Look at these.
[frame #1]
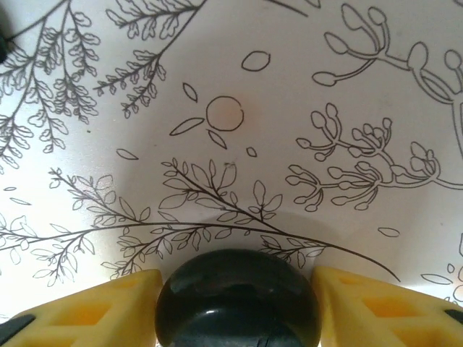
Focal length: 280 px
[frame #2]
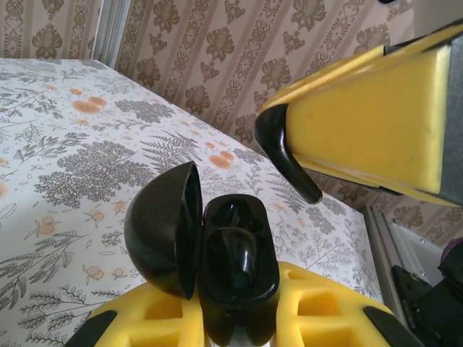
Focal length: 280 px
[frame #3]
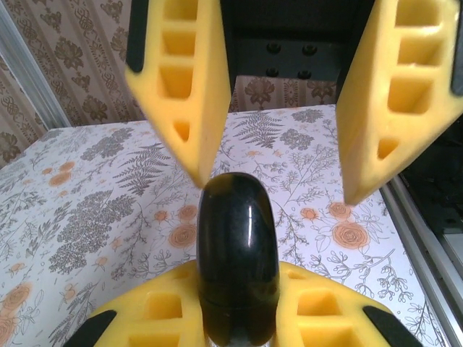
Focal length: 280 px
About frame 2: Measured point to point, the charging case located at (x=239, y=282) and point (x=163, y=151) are 41.1 cm apart.
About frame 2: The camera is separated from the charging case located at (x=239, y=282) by 6.1 cm.
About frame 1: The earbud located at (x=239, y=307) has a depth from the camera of 7.1 cm.
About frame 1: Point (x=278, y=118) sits 6.8 cm from the camera.
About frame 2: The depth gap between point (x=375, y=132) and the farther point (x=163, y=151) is 38.1 cm.
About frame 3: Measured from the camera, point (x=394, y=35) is 7.4 cm away.
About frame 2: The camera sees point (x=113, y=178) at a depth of 34.6 cm.
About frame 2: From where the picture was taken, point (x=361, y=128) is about 7.1 cm away.
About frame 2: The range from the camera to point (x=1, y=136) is 31.9 cm.
